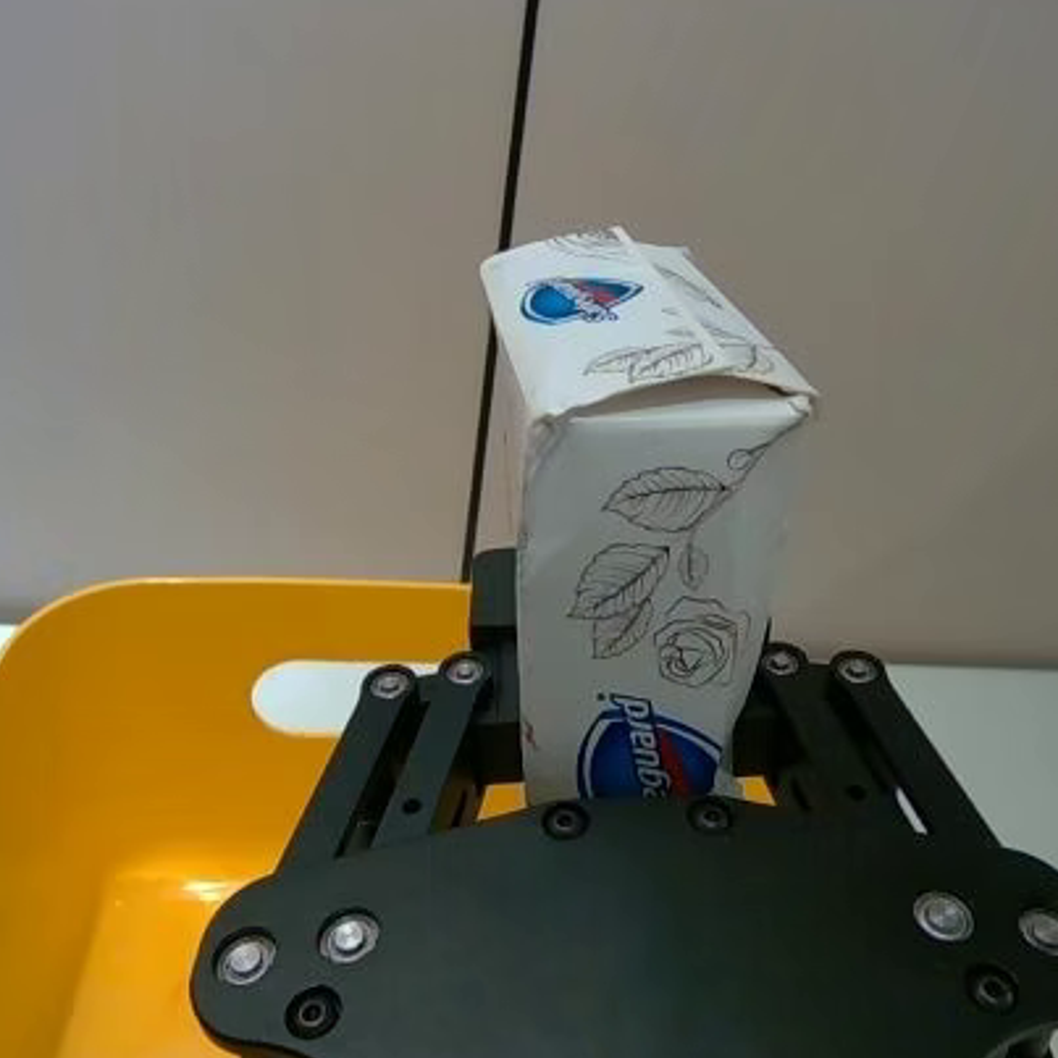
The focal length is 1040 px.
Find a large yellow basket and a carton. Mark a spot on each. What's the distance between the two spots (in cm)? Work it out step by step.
Large yellow basket: pixel (114, 786), depth ~ 31.0 cm
Carton: pixel (657, 416), depth ~ 11.5 cm
Gap in the image plane ~ 18.2 cm
Depth gap = 31.0 - 11.5 = 19.5 cm
Straight-line distance = sqrt(gap in the image plane**2 + depth gap**2) = sqrt(18.2**2 + 19.5**2) = 26.7 cm
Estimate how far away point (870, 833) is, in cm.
11.8
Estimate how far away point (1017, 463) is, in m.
0.460
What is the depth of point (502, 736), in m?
0.149
